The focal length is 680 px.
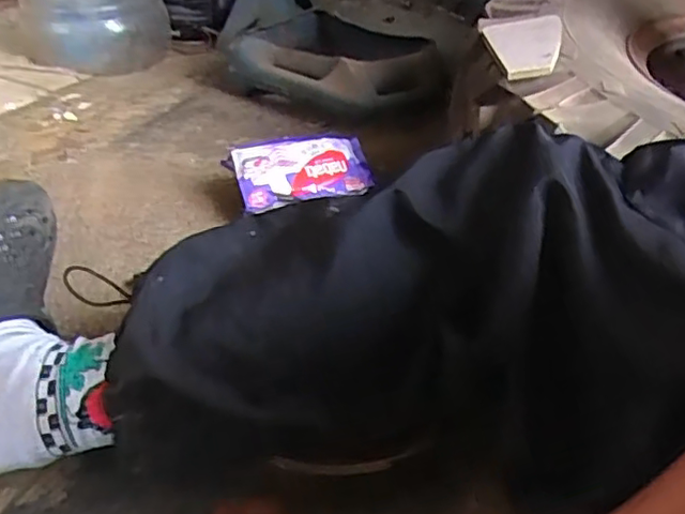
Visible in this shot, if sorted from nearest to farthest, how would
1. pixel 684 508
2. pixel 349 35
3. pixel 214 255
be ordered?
1. pixel 684 508
2. pixel 214 255
3. pixel 349 35

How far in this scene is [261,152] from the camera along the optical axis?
75.2 centimetres

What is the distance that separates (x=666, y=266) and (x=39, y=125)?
2.607ft

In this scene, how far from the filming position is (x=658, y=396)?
0.38m

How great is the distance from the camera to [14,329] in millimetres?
492

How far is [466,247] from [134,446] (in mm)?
264

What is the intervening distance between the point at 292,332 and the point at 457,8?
1053 mm

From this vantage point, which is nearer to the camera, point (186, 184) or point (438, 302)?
point (438, 302)

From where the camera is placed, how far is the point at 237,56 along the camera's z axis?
976 mm

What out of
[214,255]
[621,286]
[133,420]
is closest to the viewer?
[621,286]

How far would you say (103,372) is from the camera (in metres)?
0.47

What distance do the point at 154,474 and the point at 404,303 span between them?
211 mm

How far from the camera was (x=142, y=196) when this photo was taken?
31.46 inches

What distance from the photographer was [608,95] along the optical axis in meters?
0.58

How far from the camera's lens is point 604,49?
67.9 centimetres

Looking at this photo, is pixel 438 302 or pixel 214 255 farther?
pixel 214 255

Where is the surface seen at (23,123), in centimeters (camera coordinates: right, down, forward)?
(-42.3, -17.7, 90.1)

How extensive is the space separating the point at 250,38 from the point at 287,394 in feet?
2.12

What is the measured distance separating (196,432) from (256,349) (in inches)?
2.71

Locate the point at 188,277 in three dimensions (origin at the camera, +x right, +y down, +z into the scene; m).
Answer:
(-0.113, 0.015, 0.499)

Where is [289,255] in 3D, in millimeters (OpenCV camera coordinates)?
(-37, -1, 476)

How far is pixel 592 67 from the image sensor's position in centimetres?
62.5

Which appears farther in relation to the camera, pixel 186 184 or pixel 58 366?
pixel 186 184
